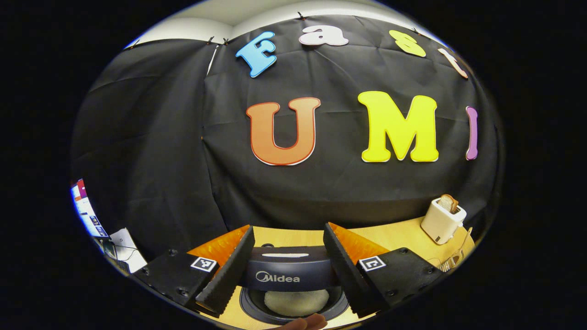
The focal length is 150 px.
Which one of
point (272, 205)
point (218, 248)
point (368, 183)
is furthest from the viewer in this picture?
point (272, 205)

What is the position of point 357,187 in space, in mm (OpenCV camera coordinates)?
(239, 90, 496)

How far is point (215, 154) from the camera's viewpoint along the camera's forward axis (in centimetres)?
63.4

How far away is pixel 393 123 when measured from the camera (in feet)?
1.298

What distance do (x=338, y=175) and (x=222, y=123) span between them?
571 mm

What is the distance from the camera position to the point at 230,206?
0.712 meters

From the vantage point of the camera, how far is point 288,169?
1.853 feet

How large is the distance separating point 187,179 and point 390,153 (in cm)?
87.8

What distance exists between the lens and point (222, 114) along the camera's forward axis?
0.592m

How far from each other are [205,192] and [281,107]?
1.981ft

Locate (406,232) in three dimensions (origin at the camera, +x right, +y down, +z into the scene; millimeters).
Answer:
(499, 332, 427)

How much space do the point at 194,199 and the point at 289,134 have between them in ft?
1.942

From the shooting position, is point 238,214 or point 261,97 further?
point 238,214

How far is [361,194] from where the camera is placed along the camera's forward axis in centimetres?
49.5

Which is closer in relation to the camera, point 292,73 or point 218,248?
point 218,248

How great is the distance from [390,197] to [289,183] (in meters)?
0.412

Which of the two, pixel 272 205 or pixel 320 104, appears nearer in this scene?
pixel 320 104

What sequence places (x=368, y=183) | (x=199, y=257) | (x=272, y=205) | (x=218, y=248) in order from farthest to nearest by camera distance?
1. (x=272, y=205)
2. (x=368, y=183)
3. (x=218, y=248)
4. (x=199, y=257)

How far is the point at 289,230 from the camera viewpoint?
0.628 m

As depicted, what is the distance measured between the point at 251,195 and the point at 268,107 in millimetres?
453

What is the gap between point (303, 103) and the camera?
20.17 inches

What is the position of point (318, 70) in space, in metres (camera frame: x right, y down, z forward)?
(0.102, -0.435, 0.459)

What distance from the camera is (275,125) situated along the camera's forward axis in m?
0.561
